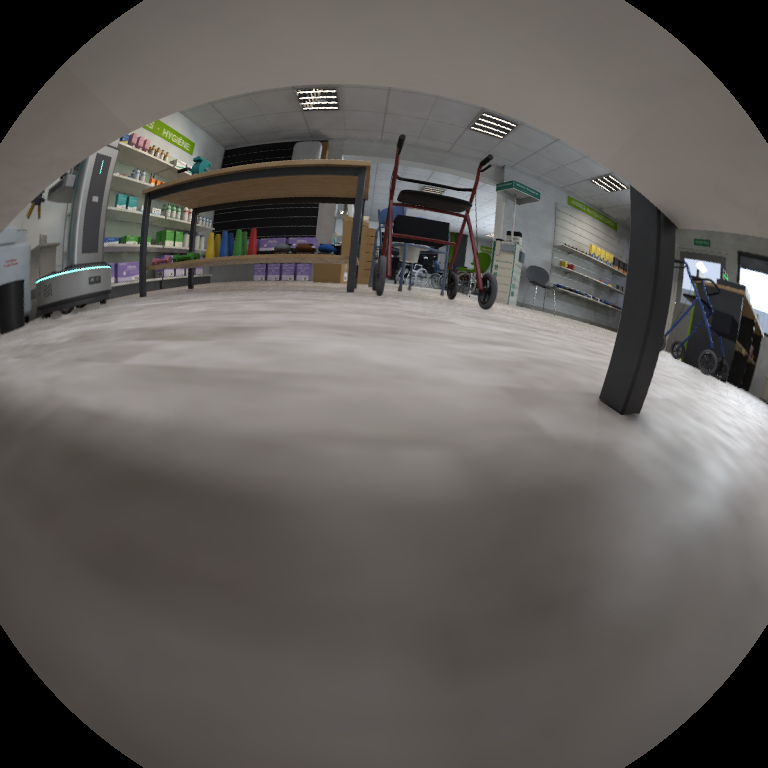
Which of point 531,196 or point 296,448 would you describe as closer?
point 296,448

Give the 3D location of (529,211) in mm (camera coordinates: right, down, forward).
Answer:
(2557, -3032, 3653)

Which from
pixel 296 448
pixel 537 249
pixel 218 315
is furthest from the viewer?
pixel 537 249

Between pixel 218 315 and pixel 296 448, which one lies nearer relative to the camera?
pixel 296 448

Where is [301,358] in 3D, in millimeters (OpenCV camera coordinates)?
(-78, -24, 250)

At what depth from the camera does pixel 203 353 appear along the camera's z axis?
0.788 feet

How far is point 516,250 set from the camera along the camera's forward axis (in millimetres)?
3442

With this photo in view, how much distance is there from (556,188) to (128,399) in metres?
6.008

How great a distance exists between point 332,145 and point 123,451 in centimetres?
501.4

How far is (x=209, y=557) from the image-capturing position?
0.060 m

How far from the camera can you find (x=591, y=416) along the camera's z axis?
18.6cm

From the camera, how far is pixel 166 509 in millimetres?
71

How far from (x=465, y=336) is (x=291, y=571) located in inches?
17.59

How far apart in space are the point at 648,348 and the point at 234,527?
0.319m

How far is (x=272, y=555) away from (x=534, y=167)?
5.396 m

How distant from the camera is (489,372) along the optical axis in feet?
0.880

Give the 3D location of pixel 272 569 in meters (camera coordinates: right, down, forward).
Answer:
(-0.033, 0.055, 0.063)

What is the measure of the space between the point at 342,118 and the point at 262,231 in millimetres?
2183

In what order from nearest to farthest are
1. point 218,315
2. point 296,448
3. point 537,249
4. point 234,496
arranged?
point 234,496 < point 296,448 < point 218,315 < point 537,249

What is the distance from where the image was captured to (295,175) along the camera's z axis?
1.112m

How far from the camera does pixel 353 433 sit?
0.140m

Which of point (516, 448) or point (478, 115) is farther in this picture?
point (478, 115)

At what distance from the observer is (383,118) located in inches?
98.76
